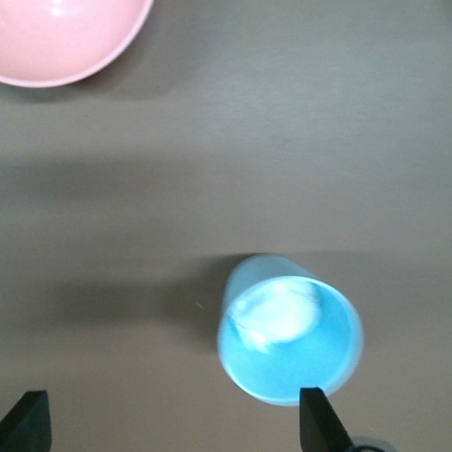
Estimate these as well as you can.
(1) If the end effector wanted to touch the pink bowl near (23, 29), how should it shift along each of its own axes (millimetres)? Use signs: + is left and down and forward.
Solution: (95, -173, 107)
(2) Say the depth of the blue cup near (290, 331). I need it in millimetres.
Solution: 289
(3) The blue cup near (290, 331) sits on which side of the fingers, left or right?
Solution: right
